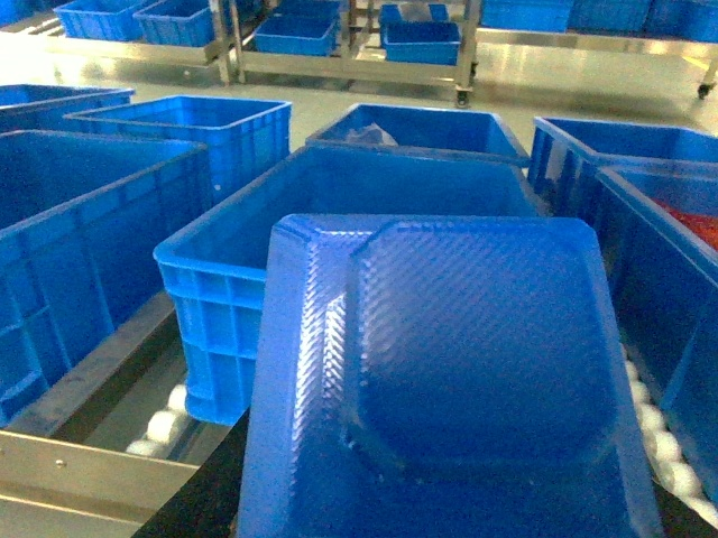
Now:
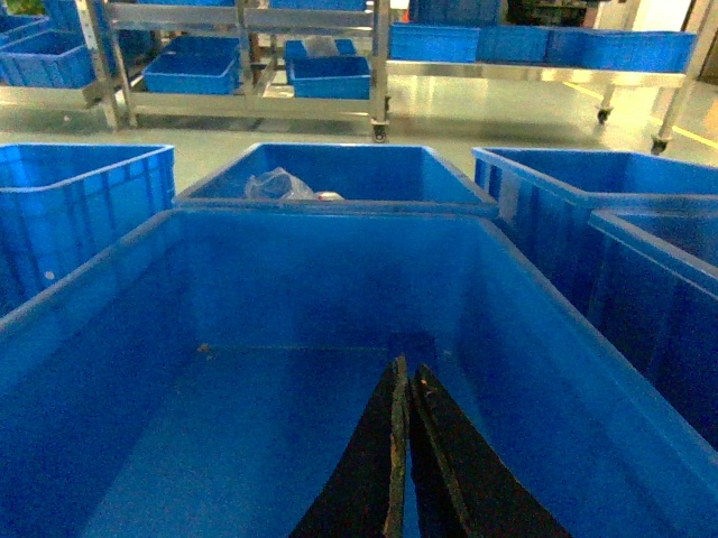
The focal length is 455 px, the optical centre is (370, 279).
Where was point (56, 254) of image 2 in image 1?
[223, 173]
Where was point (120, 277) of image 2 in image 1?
[285, 180]
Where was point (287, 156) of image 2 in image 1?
[379, 115]
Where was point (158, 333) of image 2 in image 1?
hidden
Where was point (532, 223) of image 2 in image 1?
[565, 179]
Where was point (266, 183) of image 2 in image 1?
[362, 135]
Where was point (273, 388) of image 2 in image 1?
hidden
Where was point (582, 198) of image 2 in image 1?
[595, 158]
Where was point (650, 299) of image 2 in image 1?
[619, 226]
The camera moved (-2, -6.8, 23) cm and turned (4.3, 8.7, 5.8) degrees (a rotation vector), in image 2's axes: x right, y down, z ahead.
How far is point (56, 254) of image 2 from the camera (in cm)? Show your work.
Same point in image 1: (223, 173)
Lens distortion: small
Corrected for the turn = (223, 173) rotated by (-4.3, -8.7, -5.8) degrees = (136, 222)
Shift in x = 136 - 56 = 80 px
Pixels from centre = 136 - 370 = -234 px
Depth = (focal length * move right - pixels from centre * move ahead) / shift = (455 * (-2) - (-234) * 23) / 80 = (-910 - (-5382)) / 80 = 4472 / 80 = 55.9 cm
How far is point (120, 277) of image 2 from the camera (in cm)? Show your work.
Same point in image 1: (285, 180)
Lens distortion: small
Corrected for the turn = (285, 180) rotated by (-4.3, -8.7, -5.8) degrees = (204, 225)
Shift in x = 204 - 120 = 84 px
Pixels from centre = 204 - 370 = -166 px
Depth = (focal length * move right - pixels from centre * move ahead) / shift = (455 * (-2) - (-166) * 23) / 84 = (-910 - (-3818)) / 84 = 2908 / 84 = 34.6 cm
